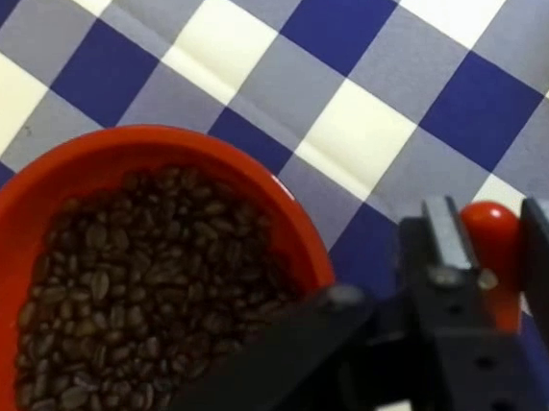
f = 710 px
Checking: how far is the spot at <292, 115> from my camera right now? Answer: 0.339 metres
Is the camera more than 0.7 metres away from the spot at <492, 104>? Answer: No
More than 0.5 metres between the camera and the spot at <182, 24>? Answer: No
